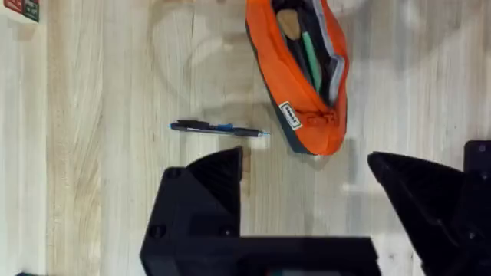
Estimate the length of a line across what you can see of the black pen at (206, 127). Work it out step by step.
Actual size ≈ 14.0 cm
Edge pixels: (170, 124), (267, 132)
Size in the image = √((267 - 170)² + (132 - 124)²) = 97 px
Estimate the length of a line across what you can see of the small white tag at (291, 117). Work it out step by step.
Actual size ≈ 3.7 cm
Edge pixels: (283, 103), (298, 128)
Size in the image = √((298 - 283)² + (128 - 103)²) = 29 px
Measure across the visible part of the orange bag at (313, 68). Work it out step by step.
Actual size ≈ 10.8 cm
Edge pixels: (265, 85), (347, 58)
Size in the image = √((347 - 265)² + (85 - 58)²) = 86 px
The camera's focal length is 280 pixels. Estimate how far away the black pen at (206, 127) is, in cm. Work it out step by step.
Depth = focal length · actual size / size in the image = 280 · 14.0 / 97 = 40.4 cm
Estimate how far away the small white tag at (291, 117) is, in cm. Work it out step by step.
Depth = focal length · actual size / size in the image = 280 · 3.7 / 29 = 35.7 cm
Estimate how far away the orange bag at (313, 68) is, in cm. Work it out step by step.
Depth = focal length · actual size / size in the image = 280 · 10.8 / 86 = 35.2 cm
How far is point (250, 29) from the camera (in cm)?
36.0
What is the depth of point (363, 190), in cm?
39.1
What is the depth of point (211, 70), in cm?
40.6
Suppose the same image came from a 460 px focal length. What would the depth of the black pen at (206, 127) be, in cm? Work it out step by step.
Depth = focal length · actual size / size in the image = 460 · 14.0 / 97 = 66.4 cm
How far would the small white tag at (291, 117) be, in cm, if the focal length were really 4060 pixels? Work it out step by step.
Depth = focal length · actual size / size in the image = 4060 · 3.7 / 29 = 518.0 cm
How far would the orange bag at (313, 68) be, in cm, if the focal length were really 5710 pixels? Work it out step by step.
Depth = focal length · actual size / size in the image = 5710 · 10.8 / 86 = 717.1 cm
